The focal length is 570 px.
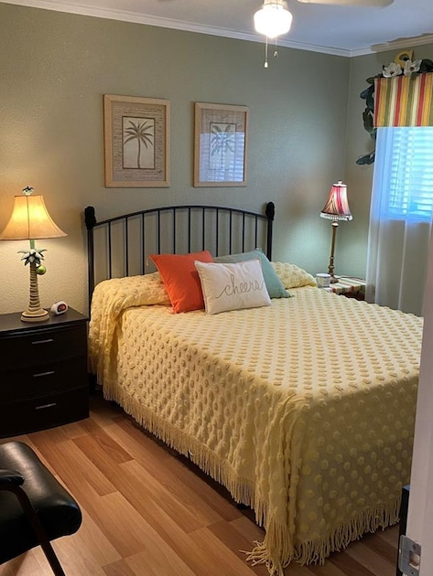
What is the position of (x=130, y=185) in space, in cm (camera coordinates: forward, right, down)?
(386, -58, -69)

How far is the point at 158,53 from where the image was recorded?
382 cm

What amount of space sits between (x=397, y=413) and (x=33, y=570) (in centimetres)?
158

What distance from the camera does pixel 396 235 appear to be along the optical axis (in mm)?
4419

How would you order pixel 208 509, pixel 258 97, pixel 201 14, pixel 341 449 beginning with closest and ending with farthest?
pixel 341 449, pixel 208 509, pixel 201 14, pixel 258 97

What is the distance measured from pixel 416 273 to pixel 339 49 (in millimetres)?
1900

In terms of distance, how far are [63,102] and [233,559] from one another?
275cm

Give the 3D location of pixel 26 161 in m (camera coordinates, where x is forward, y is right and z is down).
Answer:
(3.48, -1.16, -0.77)

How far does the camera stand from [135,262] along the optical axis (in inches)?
156

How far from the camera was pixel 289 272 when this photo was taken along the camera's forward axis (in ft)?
13.7

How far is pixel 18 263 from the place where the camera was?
11.7ft

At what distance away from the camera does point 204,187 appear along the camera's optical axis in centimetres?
418

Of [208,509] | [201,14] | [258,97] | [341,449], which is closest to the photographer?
[341,449]

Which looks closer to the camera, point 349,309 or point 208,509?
point 208,509

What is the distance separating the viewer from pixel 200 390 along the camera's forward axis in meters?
2.75

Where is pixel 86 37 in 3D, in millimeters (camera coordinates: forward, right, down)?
(3550, -811, -1562)

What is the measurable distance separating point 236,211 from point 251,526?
95.5 inches

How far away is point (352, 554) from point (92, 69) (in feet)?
10.1

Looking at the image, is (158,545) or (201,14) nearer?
(158,545)

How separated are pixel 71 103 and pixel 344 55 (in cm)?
236

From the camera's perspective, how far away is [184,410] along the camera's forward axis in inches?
114

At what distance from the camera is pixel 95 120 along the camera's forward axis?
12.1ft

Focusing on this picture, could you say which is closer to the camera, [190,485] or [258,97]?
[190,485]
